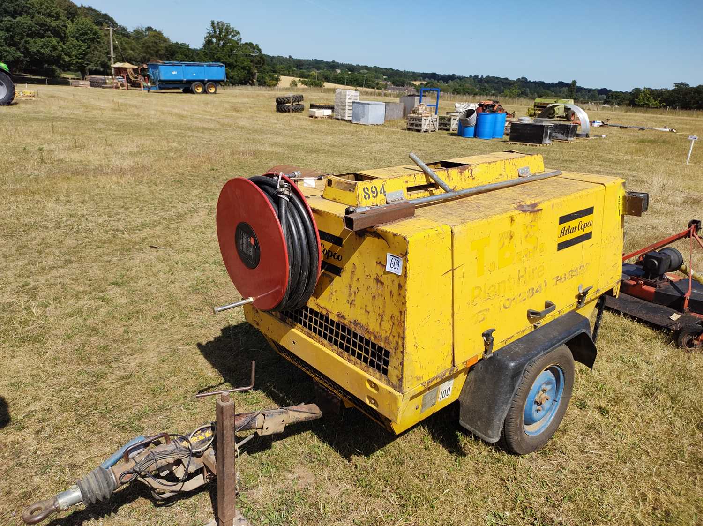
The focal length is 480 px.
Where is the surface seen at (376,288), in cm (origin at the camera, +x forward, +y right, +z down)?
(278, 14, 15)

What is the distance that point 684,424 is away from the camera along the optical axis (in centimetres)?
397

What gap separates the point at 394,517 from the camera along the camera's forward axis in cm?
309

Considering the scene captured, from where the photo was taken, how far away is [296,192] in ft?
9.70

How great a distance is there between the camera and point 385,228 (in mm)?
2662

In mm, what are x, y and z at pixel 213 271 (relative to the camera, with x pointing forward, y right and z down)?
(6707, -1917, 114)

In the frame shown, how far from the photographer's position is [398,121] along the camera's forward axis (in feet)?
89.5

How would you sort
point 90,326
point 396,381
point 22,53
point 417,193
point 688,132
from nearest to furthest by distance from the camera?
point 396,381, point 417,193, point 90,326, point 688,132, point 22,53

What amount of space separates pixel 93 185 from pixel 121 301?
18.7 feet

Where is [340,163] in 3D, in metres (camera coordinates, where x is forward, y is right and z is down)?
(14.77, -0.32, -3.05)

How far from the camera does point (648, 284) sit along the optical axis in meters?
5.73

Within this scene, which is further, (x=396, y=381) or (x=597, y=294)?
(x=597, y=294)

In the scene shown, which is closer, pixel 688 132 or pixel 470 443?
pixel 470 443

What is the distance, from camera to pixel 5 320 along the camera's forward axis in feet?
17.0

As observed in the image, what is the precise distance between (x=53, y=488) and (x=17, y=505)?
0.67 feet

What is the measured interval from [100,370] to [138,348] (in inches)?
17.8

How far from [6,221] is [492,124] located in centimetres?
1922

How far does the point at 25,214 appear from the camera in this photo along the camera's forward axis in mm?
8391

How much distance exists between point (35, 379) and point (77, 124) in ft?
56.8

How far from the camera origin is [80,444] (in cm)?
358

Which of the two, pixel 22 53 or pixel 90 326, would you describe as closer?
pixel 90 326

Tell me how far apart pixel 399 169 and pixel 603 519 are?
2721mm

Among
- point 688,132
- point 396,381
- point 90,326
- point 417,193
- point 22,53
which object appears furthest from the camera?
point 22,53
